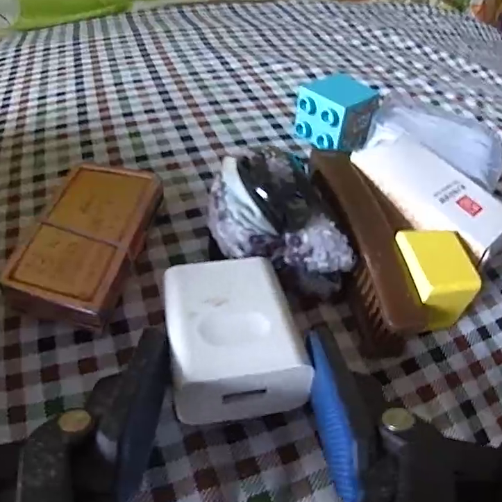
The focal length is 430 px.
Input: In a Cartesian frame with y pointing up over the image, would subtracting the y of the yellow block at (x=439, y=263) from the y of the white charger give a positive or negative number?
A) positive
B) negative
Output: B
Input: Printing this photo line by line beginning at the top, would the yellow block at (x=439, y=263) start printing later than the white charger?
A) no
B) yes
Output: A
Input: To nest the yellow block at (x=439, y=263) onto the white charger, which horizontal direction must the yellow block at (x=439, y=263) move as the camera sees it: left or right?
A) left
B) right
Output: A
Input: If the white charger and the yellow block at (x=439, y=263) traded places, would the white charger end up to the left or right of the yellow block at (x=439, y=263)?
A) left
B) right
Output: B
